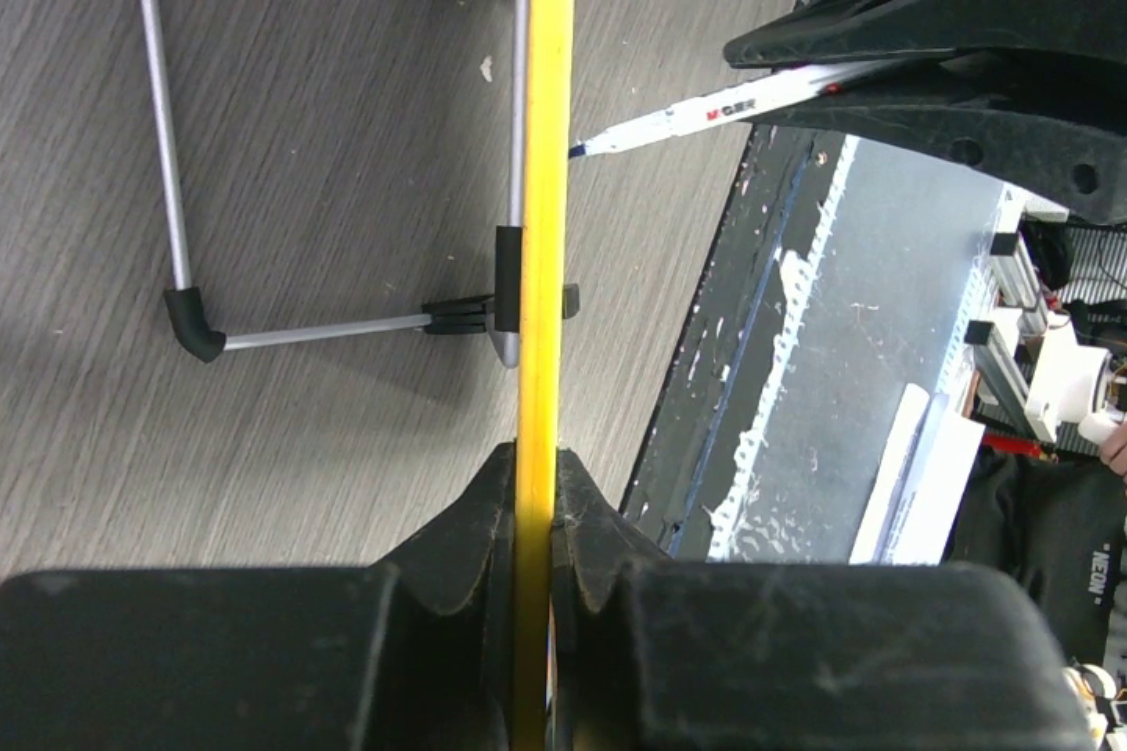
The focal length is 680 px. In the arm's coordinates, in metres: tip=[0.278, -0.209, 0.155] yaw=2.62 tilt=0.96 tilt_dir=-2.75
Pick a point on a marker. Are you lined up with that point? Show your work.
Marker: at (799, 85)
Where the gripper would land if it went straight down: (287, 378)
Error right in the picture: about 0.106 m
Error up in the picture: about 0.097 m
Picture right, in the arm's axes = (cos(yaw), sin(yaw)) = (cos(2.62), sin(2.62)) = (-0.867, 0.498)
Picture up, in the arm's axes = (-sin(yaw), cos(yaw)) = (-0.498, -0.867)
Move = error right * picture right + error up * picture up = 0.106 * (-0.867, 0.498) + 0.097 * (-0.498, -0.867) = (-0.140, -0.031) m
New position = tip + move = (0.278, -0.209) + (-0.140, -0.031) = (0.138, -0.240) m
Distance to move = sqrt((-0.140)^2 + (-0.031)^2) = 0.143 m
Lined up (within 0.02 m)? 0.143 >= 0.02, so no
